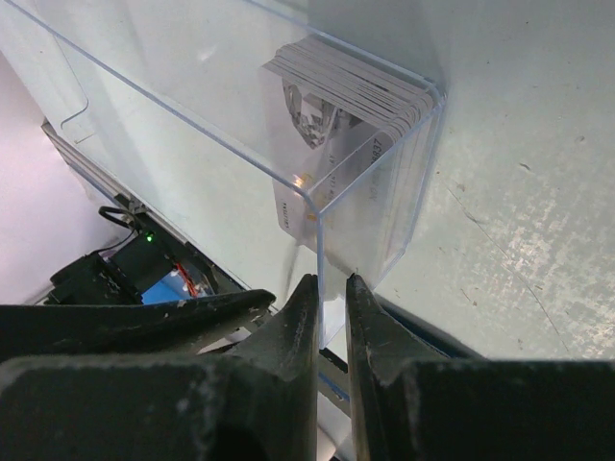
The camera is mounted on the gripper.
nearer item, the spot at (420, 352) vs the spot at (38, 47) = The spot at (420, 352)
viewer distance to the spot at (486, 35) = 105mm
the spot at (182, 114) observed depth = 273mm
